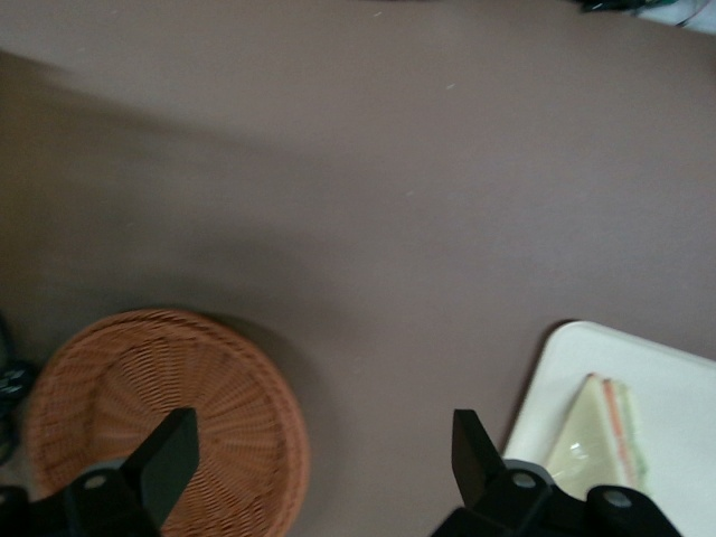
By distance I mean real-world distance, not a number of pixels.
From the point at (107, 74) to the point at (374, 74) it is 279 mm.
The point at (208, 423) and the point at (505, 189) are 400 mm apart.
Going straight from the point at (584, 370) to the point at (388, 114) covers 335 mm.
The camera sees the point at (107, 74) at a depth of 452 mm.
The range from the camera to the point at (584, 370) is 454 mm.
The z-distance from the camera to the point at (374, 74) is 436 mm.
